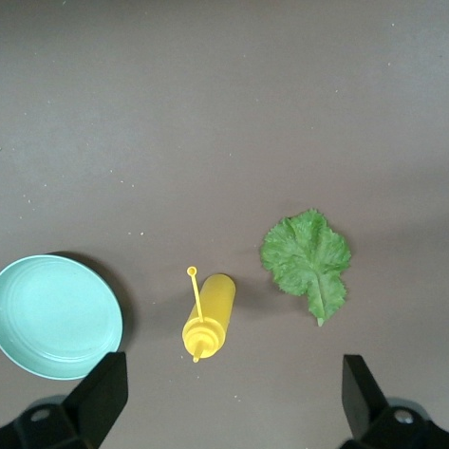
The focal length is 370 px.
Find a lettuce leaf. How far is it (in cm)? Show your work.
Position in the image: (305, 255)
Endpoints: (275, 225), (345, 295)
Apparent size = √((345 − 275)² + (295 − 225)²) = 99 px
Real size ≈ 14.3 cm
Depth = focal length × real size ÷ apparent size = 370 × 14.3 ÷ 99 = 53.4 cm
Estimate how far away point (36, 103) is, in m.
0.486
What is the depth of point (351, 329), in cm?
55.1
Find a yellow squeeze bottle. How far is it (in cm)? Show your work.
Position in the image: (204, 332)
Endpoints: (190, 314), (229, 317)
Apparent size = √((229 − 190)² + (317 − 314)²) = 39 px
Real size ≈ 4.5 cm
Depth = focal length × real size ÷ apparent size = 370 × 4.5 ÷ 39 = 42.7 cm
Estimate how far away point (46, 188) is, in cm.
51.1
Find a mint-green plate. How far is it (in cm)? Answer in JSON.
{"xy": [54, 317], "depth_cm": 55.0}
